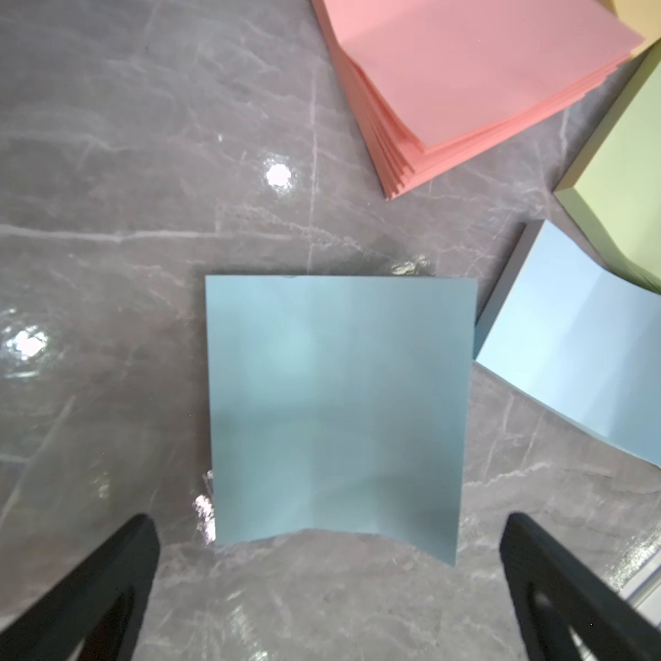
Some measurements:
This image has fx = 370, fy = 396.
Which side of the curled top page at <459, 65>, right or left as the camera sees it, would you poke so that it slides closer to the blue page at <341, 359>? right
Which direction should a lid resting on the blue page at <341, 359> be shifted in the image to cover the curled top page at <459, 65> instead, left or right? right
